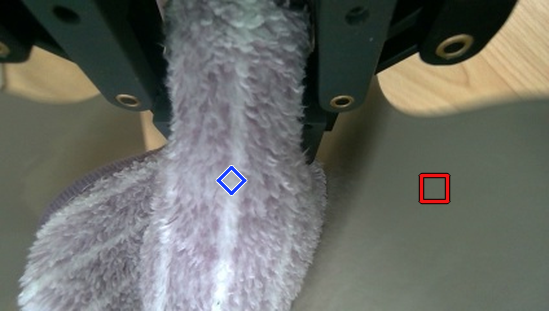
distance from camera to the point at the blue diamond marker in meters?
0.070
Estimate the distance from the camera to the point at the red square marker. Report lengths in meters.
0.201
